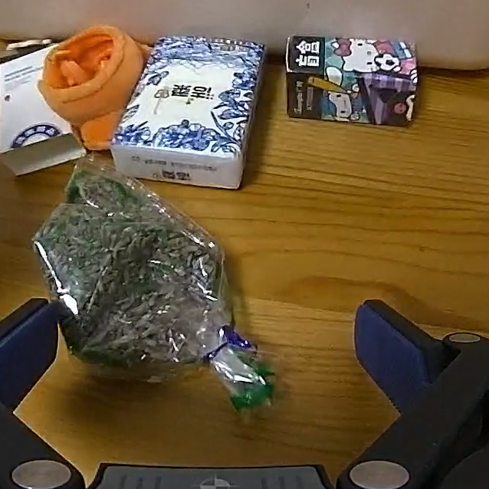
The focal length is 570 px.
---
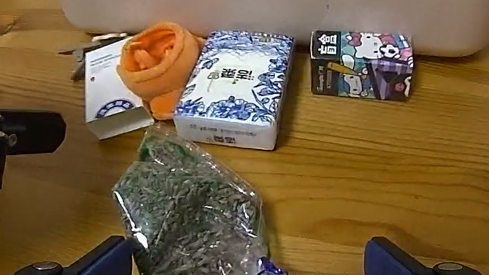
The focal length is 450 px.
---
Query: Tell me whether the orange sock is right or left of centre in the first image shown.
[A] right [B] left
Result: B
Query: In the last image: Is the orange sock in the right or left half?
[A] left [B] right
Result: A
